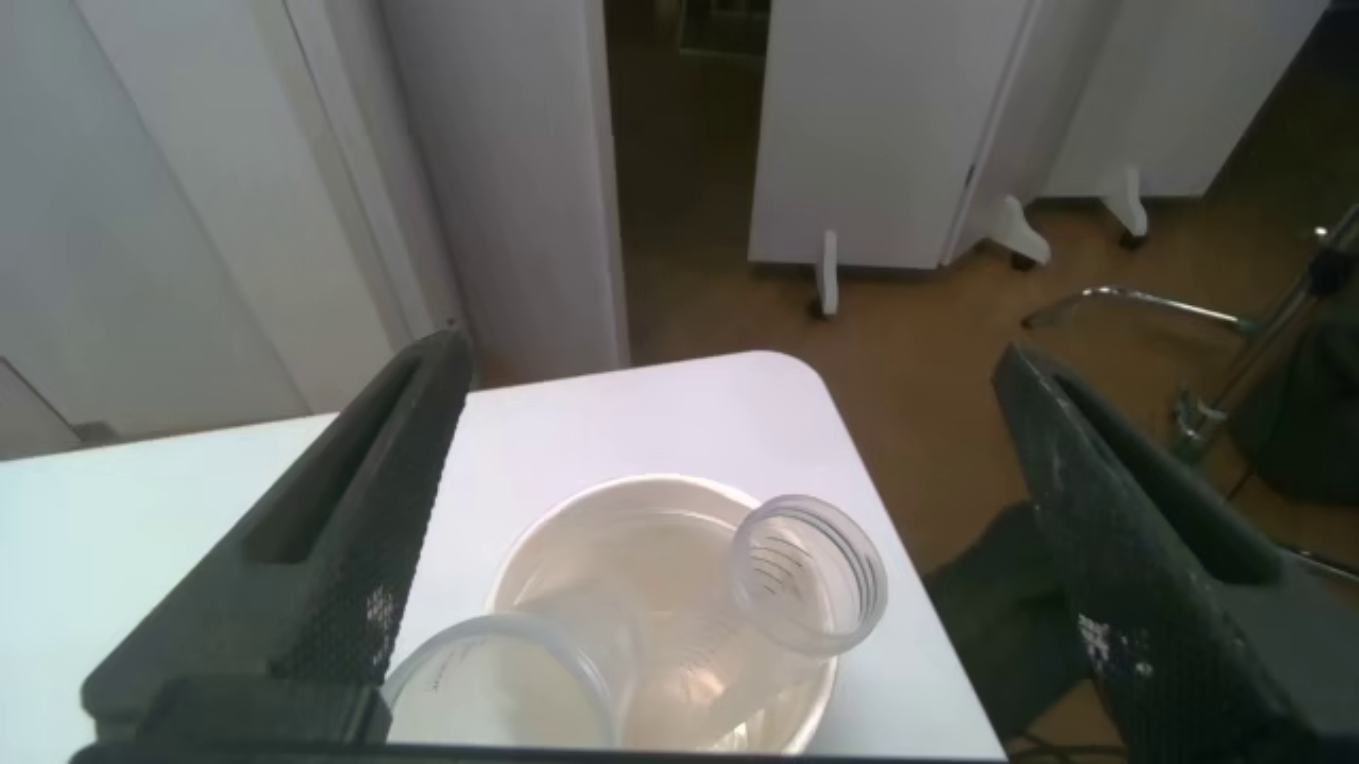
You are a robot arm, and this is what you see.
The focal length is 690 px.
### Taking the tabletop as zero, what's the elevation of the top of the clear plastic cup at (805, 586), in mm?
Its top is 107 mm up.

